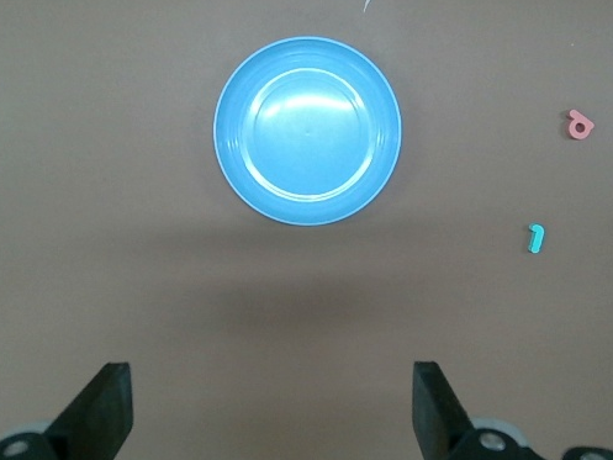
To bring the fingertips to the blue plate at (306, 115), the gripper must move 1.3 centimetres to the right, 11.3 centimetres up and 36.6 centimetres forward.
